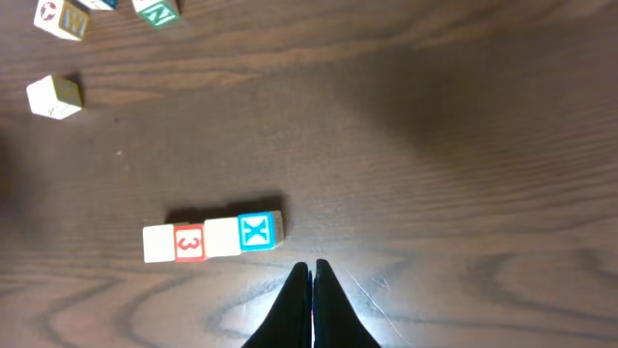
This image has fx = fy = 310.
Prompt: Tell me how far it is between the surface at column 567, row 72 and the surface at column 89, row 14.
Response: 46.5 cm

Prompt: What's the range from the camera to the surface at column 89, row 14?
Response: 34.1 cm

Prompt: Please verify whether the lens is less than 51 cm from the surface at column 88, row 136. (Y/N)
Response: Y

Prompt: What's the z-distance of the surface at column 235, row 69 from the camera?
Response: 30.2 cm

Prompt: From the camera, how far is the surface at column 574, row 214?
Response: 23.7 cm

Prompt: Not the pixel distance, the real one: how far is the surface at column 88, row 136 from the surface at column 574, row 214?
Response: 45.1 cm

